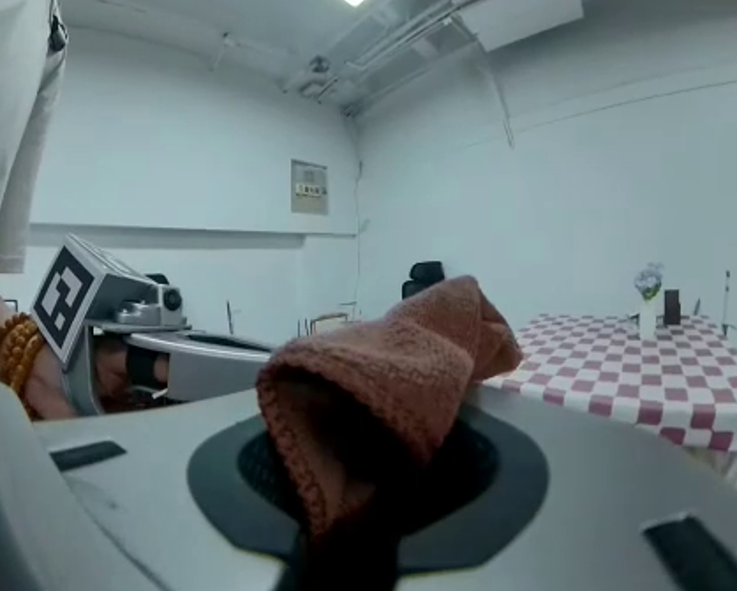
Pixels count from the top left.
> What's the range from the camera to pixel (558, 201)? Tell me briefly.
It's about 1.5 m away.
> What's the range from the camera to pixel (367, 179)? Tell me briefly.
It's about 2.8 m away.
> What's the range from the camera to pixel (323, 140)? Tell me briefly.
It's about 2.5 m away.
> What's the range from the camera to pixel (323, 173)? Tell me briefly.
It's about 2.6 m away.
